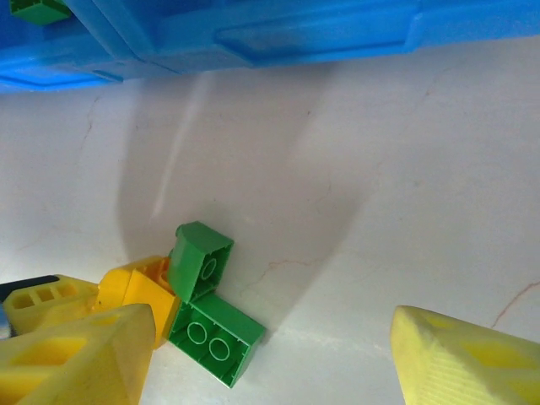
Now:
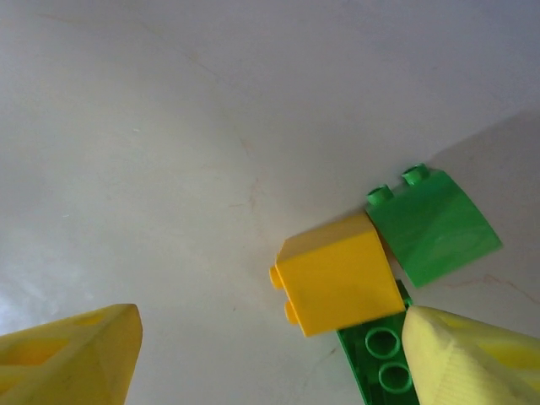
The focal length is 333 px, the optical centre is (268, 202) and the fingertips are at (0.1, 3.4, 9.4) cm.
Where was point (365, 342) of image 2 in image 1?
[187, 332]
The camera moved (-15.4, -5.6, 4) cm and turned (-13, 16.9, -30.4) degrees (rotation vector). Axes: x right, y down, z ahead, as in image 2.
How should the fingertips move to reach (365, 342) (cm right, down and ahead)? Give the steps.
In image 1: (187, 332)
Lens distortion: small
With the camera's turn undone = (187, 332) rotated by (13, -16.9, 30.4) degrees = (39, 176)
Shift in x = 39 - 365 = -326 px
Pixels from centre = 39 - 268 = -229 px
Depth = (focal length * move right - pixels from centre * move ahead) / shift = (333 * (-15.4) - (-229) * 4) / (-326) = (-5128.2 - (-916)) / (-326) = -4212.2 / (-326) = 12.9 cm
Right of the camera = (x - centre x) * depth / focal length = (365 - 268) * 12.9 / 333 = 3.8 cm
Down from the camera = (y - centre y) * depth / focal length = (342 - 202) * 12.9 / 333 = 5.4 cm
Offset = (right, down, depth) - fingertips = (3.8, 5.4, 12.9) - (0.1, 3.4, 9.4) = (3.7, 2.0, 3.5) cm
Between the fingers? no
